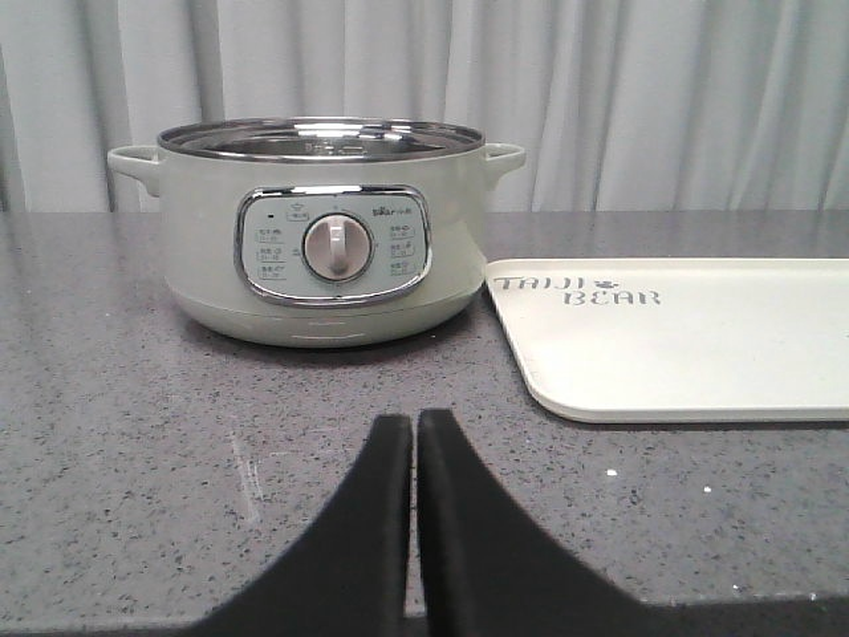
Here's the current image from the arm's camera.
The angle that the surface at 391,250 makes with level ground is 84°.
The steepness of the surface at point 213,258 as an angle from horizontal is 88°.
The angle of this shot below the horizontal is 23°.
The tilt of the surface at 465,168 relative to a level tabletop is 86°.
